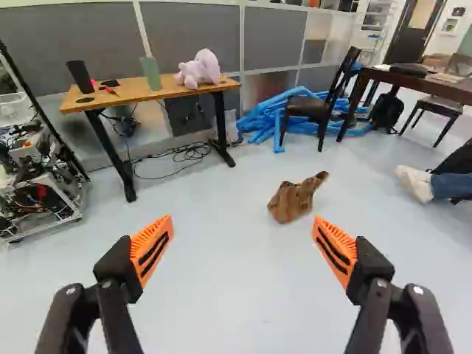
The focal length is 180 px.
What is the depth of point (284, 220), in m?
1.18
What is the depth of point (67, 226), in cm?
116.9
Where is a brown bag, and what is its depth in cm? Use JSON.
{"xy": [292, 200], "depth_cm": 112.1}
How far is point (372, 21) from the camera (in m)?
5.64
